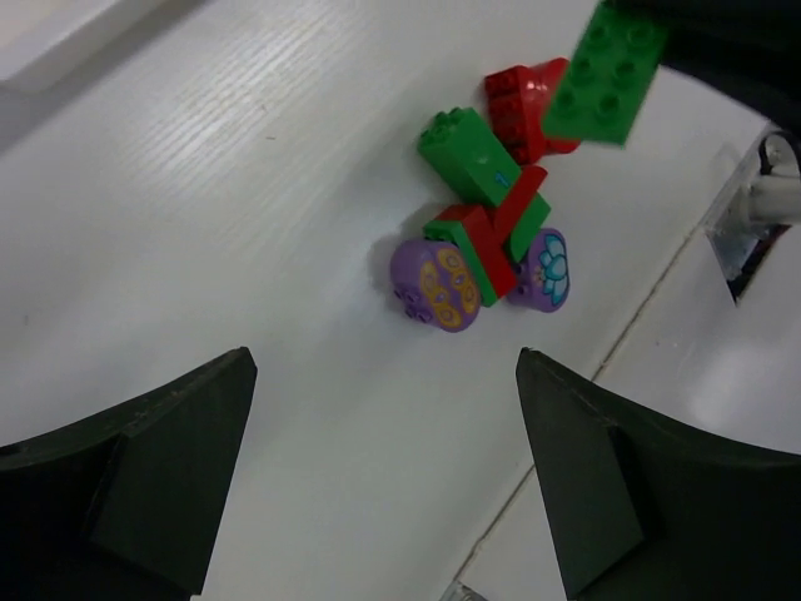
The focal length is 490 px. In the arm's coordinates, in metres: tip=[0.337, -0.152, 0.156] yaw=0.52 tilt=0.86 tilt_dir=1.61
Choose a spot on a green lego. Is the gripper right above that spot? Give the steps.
Green lego: pixel (598, 99)
Spot straight below the gripper: (264, 302)
Gap right in the picture: about 0.088 m
Gap up in the picture: about 0.087 m
Picture right, in the arm's axes = (cos(yaw), sin(yaw)) = (cos(0.52), sin(0.52)) = (0.868, 0.497)
Picture up, in the arm's axes = (-sin(yaw), cos(yaw)) = (-0.497, 0.868)
Move = gap right * picture right + gap up * picture up = 0.088 * (0.868, 0.497) + 0.087 * (-0.497, 0.868) = (0.033, 0.119) m
New position = tip + move = (0.337, -0.152) + (0.033, 0.119) = (0.370, -0.033) m
Length of the move = sqrt(0.033^2 + 0.119^2) = 0.123 m
Lined up (within 0.02 m)? 0.123 >= 0.02, so no
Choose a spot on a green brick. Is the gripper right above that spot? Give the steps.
Green brick: pixel (452, 232)
Spot straight below the gripper: (264, 302)
Gap right in the picture: about 0.110 m
Gap up in the picture: about 0.039 m
Picture right, in the arm's axes = (cos(yaw), sin(yaw)) = (cos(0.52), sin(0.52)) = (0.868, 0.497)
Picture up, in the arm's axes = (-sin(yaw), cos(yaw)) = (-0.497, 0.868)
Move = gap right * picture right + gap up * picture up = 0.110 * (0.868, 0.497) + 0.039 * (-0.497, 0.868) = (0.076, 0.089) m
New position = tip + move = (0.337, -0.152) + (0.076, 0.089) = (0.413, -0.063) m
Length of the move = sqrt(0.076^2 + 0.089^2) = 0.117 m
Lined up (within 0.02 m)? 0.117 >= 0.02, so no
